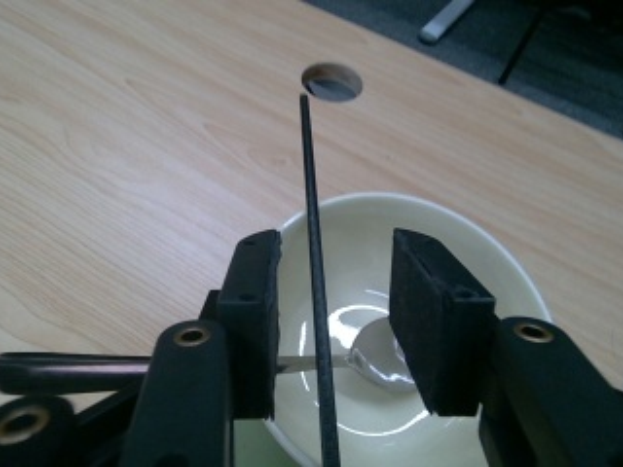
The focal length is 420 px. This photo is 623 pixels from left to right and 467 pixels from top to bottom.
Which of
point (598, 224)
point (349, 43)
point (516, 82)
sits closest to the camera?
point (598, 224)

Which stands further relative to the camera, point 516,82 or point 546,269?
point 516,82

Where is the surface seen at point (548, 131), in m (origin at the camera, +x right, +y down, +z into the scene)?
(0.186, -0.081, 0.337)

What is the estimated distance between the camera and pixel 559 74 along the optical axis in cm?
149.1

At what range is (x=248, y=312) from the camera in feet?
0.229

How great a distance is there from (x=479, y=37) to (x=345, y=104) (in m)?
1.498

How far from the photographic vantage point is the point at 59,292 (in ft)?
0.719

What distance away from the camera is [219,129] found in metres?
0.297

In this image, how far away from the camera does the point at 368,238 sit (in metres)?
0.200

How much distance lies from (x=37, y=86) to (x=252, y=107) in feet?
0.508

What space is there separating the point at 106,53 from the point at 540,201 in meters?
0.342

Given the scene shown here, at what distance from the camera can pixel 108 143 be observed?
278 mm

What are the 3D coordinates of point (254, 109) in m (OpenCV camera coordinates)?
(-0.043, -0.091, 0.311)

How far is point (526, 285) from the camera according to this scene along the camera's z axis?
0.173m

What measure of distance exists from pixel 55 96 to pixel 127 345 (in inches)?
7.82

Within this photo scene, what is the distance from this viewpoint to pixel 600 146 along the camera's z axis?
0.334 m

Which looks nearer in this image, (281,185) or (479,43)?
(281,185)

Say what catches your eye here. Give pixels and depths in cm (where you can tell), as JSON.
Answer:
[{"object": "thin black rod", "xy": [316, 263]}, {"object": "white bowl", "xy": [462, 242], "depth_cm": 19.0}]
